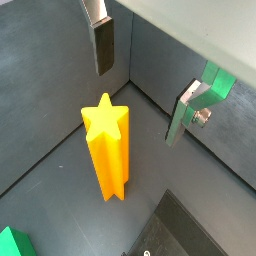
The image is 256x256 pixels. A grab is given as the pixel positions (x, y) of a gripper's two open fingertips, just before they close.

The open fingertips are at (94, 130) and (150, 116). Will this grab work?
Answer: No

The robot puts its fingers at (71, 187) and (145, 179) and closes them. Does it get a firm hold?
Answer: No

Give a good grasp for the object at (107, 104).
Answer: [[78, 141], [137, 127]]

